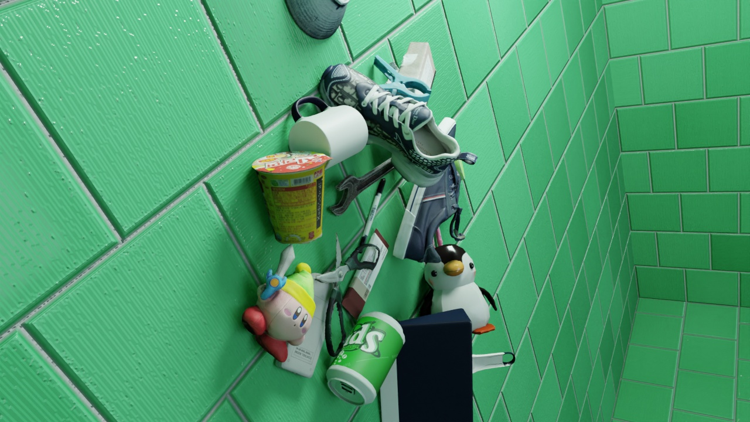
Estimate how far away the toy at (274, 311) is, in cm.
74.9
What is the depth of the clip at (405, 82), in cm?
94.5
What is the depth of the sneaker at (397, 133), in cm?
85.4
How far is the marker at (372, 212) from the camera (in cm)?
96.0
